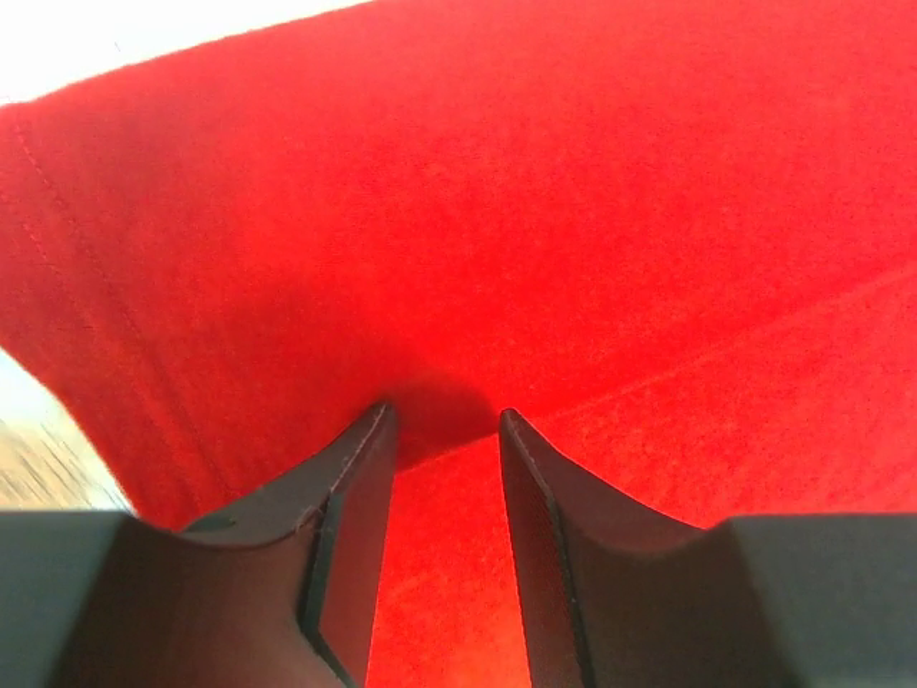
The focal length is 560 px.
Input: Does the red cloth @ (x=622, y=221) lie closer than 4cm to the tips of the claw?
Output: No
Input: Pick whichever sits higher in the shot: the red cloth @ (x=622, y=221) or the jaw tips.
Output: The red cloth @ (x=622, y=221)
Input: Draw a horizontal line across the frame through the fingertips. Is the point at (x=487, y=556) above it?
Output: No
